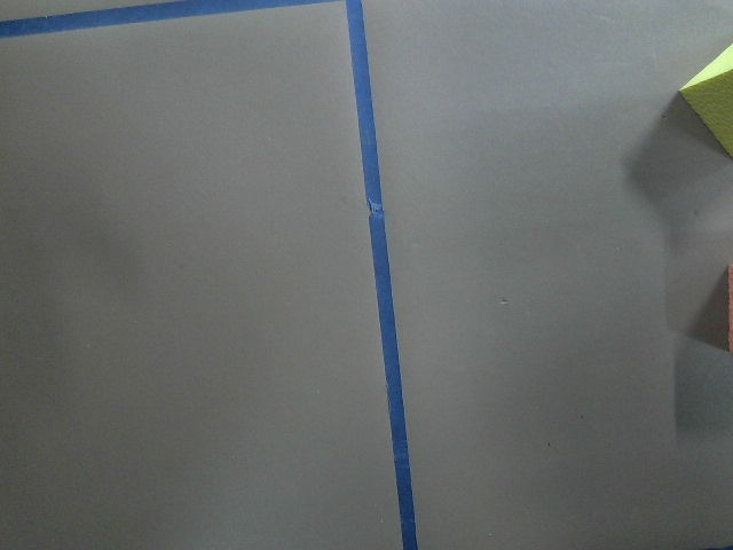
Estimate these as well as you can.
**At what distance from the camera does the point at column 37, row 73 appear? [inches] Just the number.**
12.9

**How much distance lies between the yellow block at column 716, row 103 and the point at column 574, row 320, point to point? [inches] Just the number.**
6.1

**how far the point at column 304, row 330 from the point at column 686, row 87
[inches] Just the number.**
11.2

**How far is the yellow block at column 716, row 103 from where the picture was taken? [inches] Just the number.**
12.4

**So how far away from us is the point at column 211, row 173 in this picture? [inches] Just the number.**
13.3

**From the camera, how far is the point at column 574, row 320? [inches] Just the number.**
13.8

